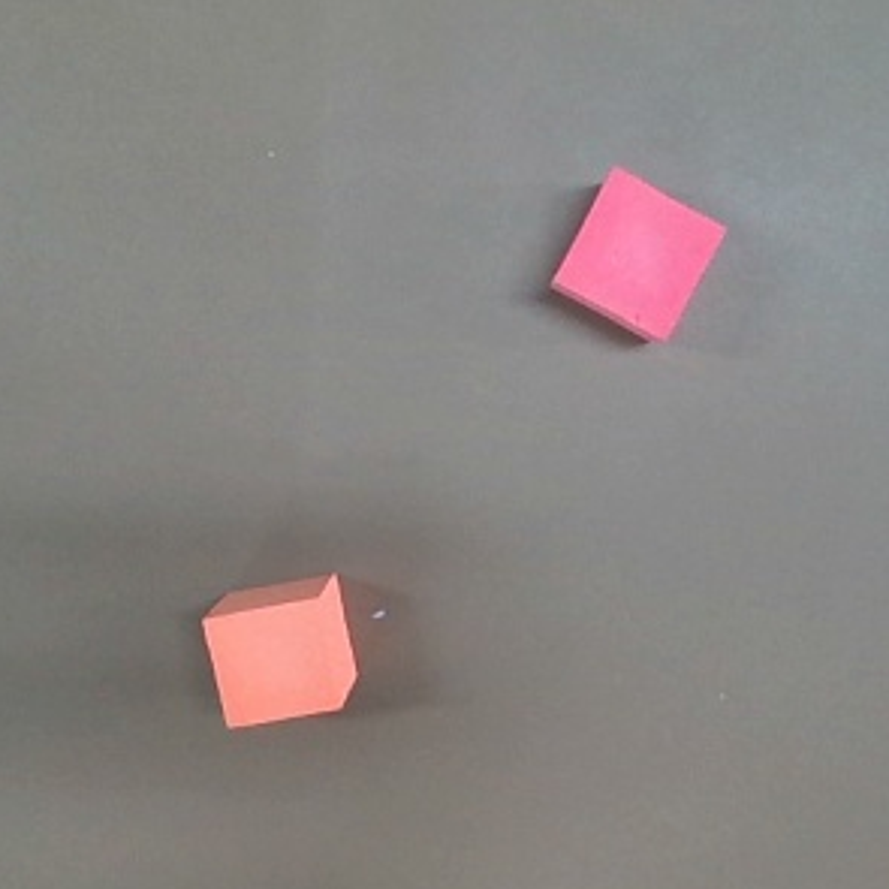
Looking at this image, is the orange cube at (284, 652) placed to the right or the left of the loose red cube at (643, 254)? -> left
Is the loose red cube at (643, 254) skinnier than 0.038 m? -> no
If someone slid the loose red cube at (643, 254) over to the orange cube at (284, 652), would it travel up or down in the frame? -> down
